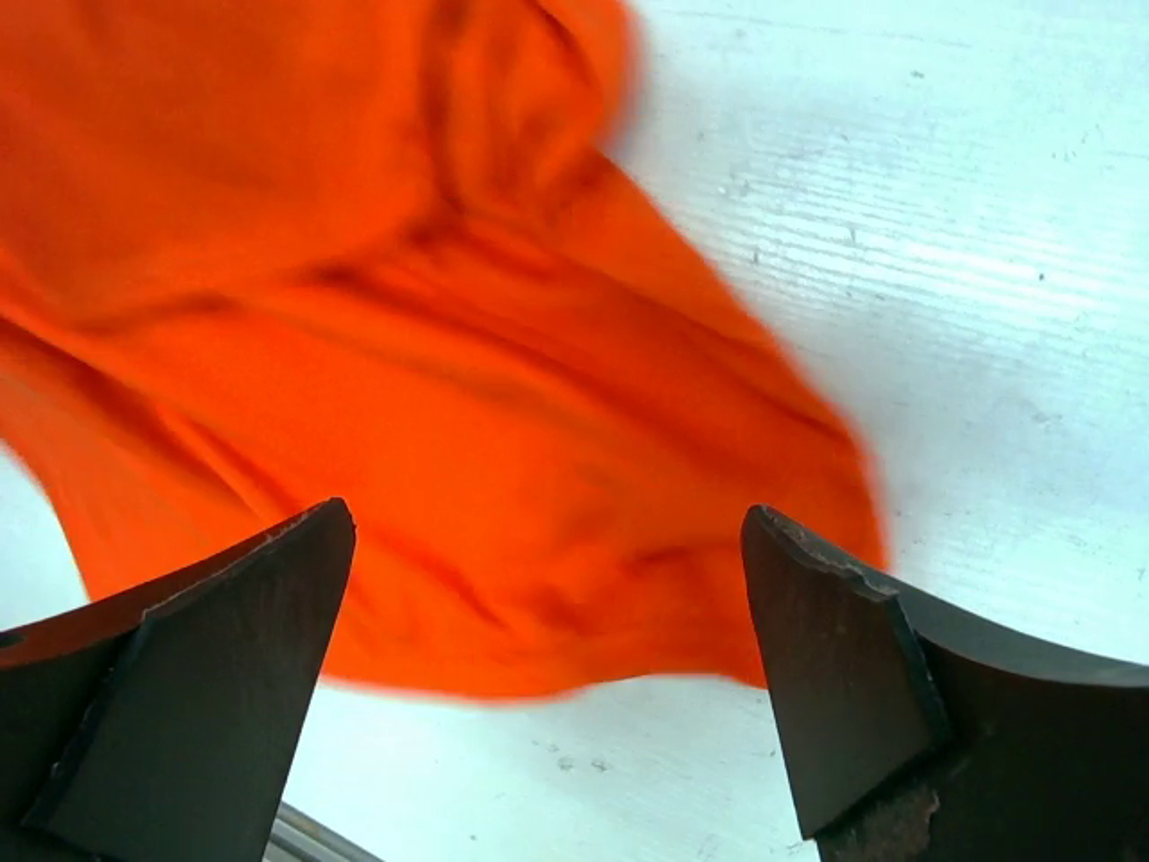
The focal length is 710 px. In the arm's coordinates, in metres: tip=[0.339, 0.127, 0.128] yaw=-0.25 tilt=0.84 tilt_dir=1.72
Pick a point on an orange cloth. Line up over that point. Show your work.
Orange cloth: pixel (329, 252)
Going straight down, the gripper lands at: (676, 453)
Offset right in the picture: about -0.142 m
Offset up in the picture: about 0.073 m
Picture right, in the arm's axes = (cos(yaw), sin(yaw)) = (cos(-0.25), sin(-0.25)) = (0.969, -0.247)
Picture up, in the arm's axes = (-sin(yaw), cos(yaw)) = (0.247, 0.969)
Move = offset right * picture right + offset up * picture up = -0.142 * (0.969, -0.247) + 0.073 * (0.247, 0.969) = (-0.120, 0.106) m
Goal = tip + move = (0.339, 0.127) + (-0.120, 0.106) = (0.219, 0.233) m
Length of the move = sqrt((-0.120)^2 + 0.106^2) = 0.160 m
Lined up before the move (within 0.02 m)? 0.160 >= 0.02, so no
